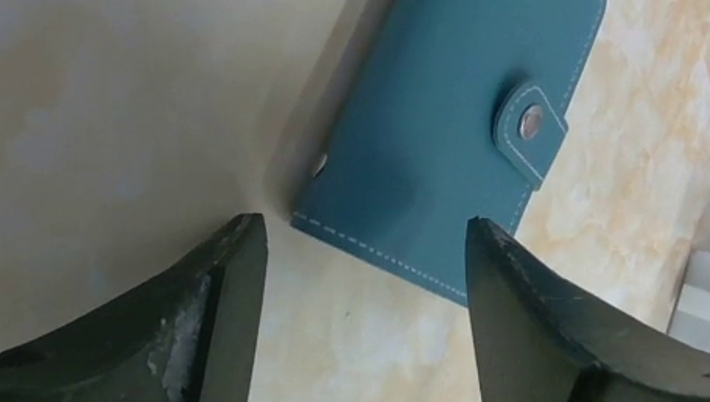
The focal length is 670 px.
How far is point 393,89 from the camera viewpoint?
158mm

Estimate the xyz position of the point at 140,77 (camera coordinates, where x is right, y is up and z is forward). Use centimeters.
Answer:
(-4.1, 2.4, 12.7)

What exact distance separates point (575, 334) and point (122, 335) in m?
0.055

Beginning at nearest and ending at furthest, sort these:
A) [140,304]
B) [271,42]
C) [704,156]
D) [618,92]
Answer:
[140,304], [271,42], [618,92], [704,156]

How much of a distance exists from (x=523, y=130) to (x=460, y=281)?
0.045 meters

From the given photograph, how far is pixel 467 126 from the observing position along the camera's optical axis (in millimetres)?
172

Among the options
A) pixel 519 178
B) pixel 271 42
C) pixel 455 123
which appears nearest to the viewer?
pixel 271 42

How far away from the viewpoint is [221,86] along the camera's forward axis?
0.140 meters

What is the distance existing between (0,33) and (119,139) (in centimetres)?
2.8

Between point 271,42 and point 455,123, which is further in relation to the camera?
point 455,123

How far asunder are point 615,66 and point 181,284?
0.686 feet

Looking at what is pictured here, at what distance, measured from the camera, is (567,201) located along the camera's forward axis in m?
0.255

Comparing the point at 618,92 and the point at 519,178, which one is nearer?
the point at 519,178

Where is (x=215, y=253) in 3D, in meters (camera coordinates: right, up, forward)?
(-0.024, -0.009, 0.117)

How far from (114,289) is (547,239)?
16.7 cm

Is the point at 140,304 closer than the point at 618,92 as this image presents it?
Yes

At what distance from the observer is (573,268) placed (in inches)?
10.74

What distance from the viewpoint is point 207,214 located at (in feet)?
0.479

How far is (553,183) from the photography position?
24.5 cm

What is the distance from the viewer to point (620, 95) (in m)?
0.264

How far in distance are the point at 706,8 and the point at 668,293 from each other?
0.149 m

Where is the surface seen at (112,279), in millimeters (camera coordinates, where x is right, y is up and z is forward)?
(-48, -15, 135)

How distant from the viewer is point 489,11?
0.545 ft
